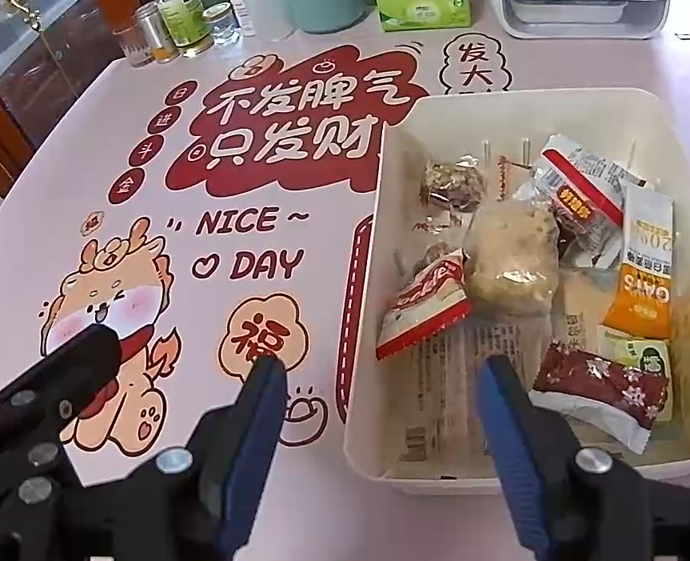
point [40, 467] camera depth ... 3.2 in
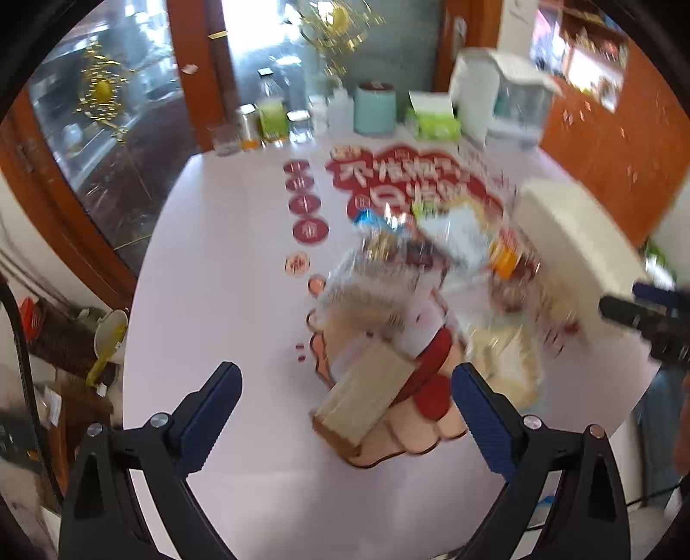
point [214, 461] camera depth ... 8.9 in
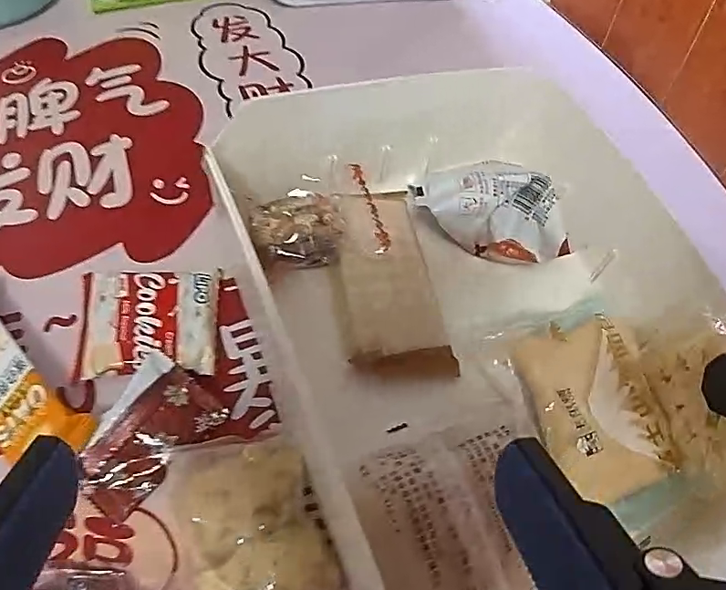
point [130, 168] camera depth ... 14.1 in
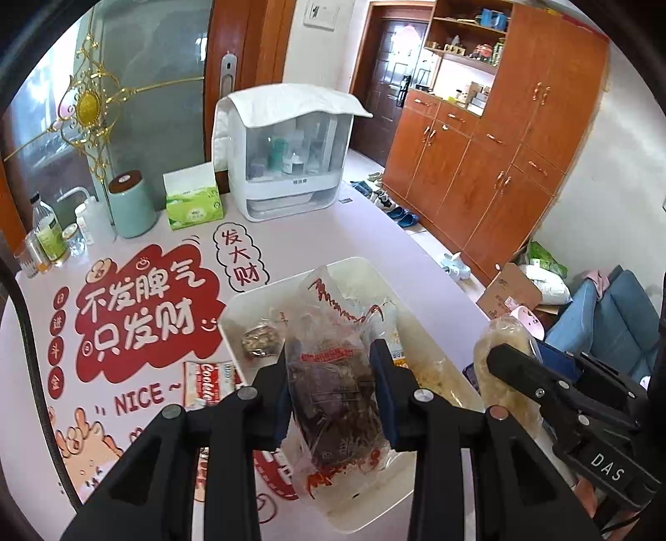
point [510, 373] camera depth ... 4.1 in
